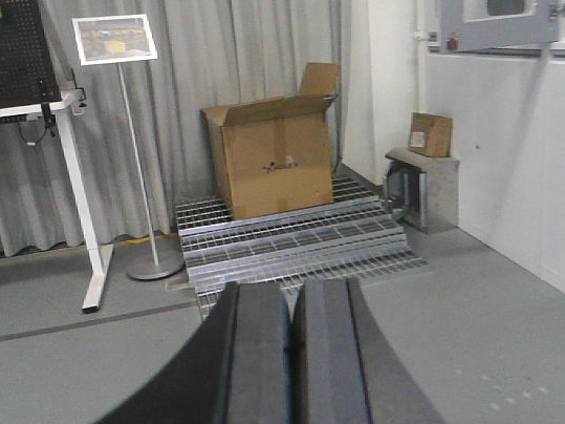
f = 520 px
How far is pixel <499, 75> from where the picture was taken? Reply in plain English.
Answer: Pixel <499, 75> sits about 2.05 m away.
What depth does the camera see pixel <245, 126> at? Reply in plain English.
Answer: 2.22 m from the camera.
Could you tell me how far apart pixel <245, 126> and pixel <225, 394> really are? Reply in plain English.
Answer: About 2.18 m, straight-line.
Between pixel <208, 121> and pixel <499, 75>, how far is it? Reply in plain English.
Answer: approx 1.39 m
What distance separates pixel <557, 208> from the camera? Reply in plain English.
Answer: It's about 1.88 m away.
whats closer to the camera pixel <225, 394> or pixel <208, 121>
Reply in plain English.
Answer: Closer: pixel <225, 394>
